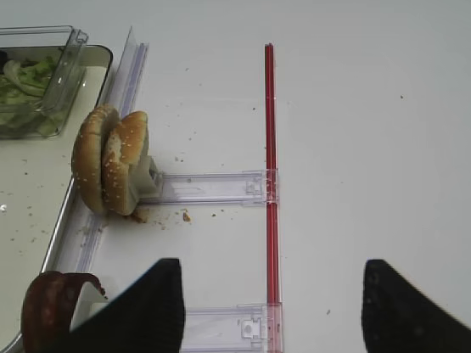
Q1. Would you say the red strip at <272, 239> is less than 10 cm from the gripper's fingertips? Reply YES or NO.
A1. NO.

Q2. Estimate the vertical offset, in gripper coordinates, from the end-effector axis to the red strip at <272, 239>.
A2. 11.7 cm down.

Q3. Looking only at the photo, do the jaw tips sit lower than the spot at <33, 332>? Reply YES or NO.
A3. NO.

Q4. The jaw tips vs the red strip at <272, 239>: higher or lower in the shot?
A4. Lower.

